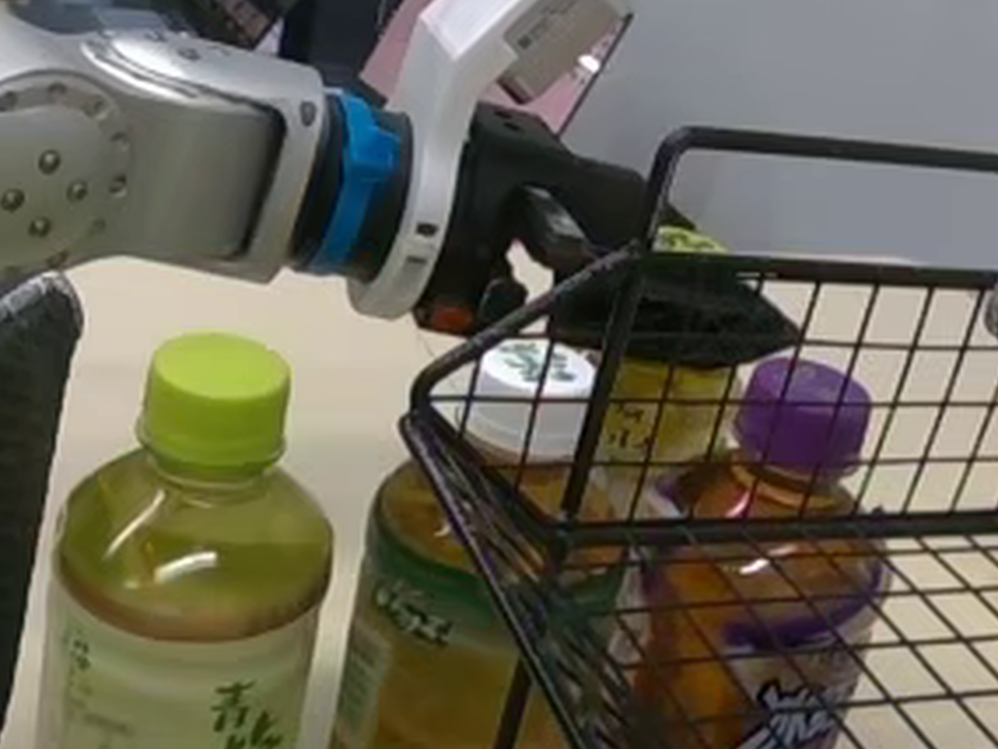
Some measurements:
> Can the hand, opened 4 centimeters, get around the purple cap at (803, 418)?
Yes
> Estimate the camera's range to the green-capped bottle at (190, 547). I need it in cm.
28.1 centimeters
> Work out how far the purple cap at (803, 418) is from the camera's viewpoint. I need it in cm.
31.9 centimeters
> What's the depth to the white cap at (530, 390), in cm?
24.2 centimeters
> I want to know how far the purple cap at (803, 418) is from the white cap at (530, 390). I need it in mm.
105 millimeters
